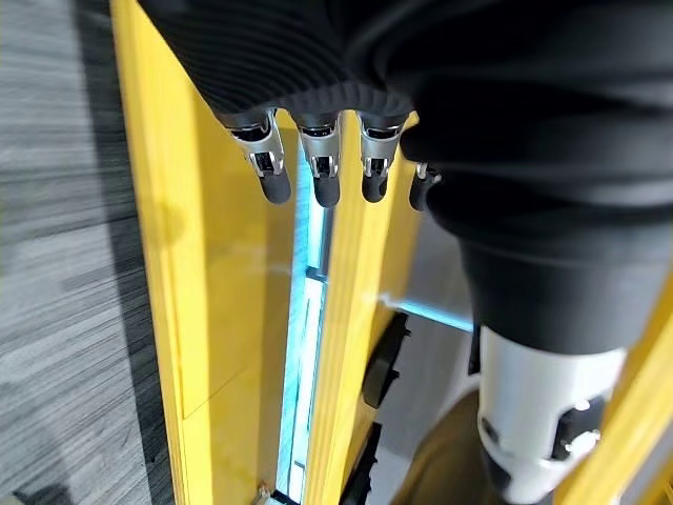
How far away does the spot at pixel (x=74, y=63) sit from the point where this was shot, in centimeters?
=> 45.6
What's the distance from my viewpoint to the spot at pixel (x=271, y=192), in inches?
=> 6.7
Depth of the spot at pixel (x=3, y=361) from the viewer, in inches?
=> 18.4
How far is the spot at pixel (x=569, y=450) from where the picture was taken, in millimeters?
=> 68
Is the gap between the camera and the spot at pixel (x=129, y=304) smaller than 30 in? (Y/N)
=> Y
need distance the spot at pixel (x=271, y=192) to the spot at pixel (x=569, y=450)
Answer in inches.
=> 6.0
